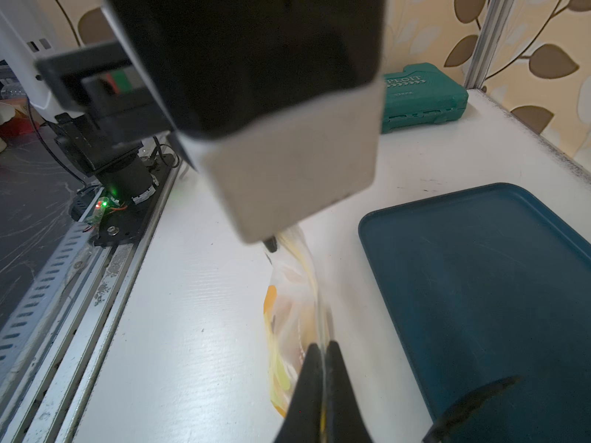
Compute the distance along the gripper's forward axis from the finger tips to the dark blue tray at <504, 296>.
14.9 centimetres.

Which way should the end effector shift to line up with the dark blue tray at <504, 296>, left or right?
Right.

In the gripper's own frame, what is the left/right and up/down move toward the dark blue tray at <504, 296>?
Right 20.3 centimetres, then down 10.9 centimetres.

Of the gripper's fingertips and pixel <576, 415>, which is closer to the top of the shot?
The gripper's fingertips.

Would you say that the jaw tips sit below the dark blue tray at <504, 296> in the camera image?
Yes.

